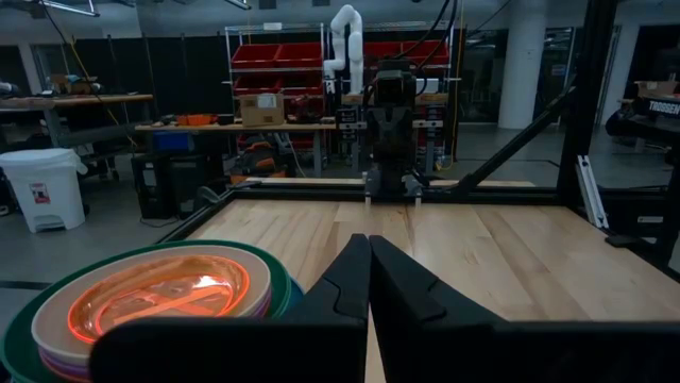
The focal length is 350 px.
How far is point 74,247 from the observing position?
2.649m

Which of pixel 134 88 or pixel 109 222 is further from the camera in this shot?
pixel 134 88

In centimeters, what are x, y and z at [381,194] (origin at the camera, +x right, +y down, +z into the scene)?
(8.6, -0.2, 75.6)

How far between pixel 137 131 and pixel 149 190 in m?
0.762

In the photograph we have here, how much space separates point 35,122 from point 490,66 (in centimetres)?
552.6

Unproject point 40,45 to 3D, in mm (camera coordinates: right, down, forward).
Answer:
(-3638, -1805, 4107)

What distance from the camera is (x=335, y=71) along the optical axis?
265.8cm

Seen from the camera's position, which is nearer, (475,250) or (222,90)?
(475,250)

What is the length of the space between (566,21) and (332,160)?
390.8cm

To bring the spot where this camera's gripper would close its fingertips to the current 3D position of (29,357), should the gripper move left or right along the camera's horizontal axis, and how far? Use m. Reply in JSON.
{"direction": "left", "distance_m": 0.253}

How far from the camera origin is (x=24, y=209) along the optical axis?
2.876 m

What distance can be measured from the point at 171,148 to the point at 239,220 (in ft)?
10.190

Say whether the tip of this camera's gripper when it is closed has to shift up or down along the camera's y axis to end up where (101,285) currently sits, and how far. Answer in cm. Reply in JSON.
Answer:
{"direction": "down", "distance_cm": 7.1}

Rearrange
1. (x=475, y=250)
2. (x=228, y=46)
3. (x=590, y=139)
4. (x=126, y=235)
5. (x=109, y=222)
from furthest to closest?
(x=228, y=46)
(x=109, y=222)
(x=126, y=235)
(x=590, y=139)
(x=475, y=250)

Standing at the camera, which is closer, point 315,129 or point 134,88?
point 315,129

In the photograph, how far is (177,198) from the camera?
312.7 centimetres

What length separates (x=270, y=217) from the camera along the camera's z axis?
0.683m

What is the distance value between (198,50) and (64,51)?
1.678 m

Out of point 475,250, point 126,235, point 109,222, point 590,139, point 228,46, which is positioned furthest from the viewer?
point 228,46

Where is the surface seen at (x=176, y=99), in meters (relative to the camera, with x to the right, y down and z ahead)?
(-1.984, -1.143, 4.092)

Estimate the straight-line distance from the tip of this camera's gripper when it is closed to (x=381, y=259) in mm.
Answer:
23

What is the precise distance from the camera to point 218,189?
10.246ft

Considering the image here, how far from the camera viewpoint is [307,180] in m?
0.903

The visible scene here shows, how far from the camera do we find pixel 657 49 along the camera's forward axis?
4593 mm

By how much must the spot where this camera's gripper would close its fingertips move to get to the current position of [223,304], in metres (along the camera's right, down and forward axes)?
(-0.124, 0.085, 0.217)

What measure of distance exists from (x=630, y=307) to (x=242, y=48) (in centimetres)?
415.5

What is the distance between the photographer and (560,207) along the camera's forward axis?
0.715 metres
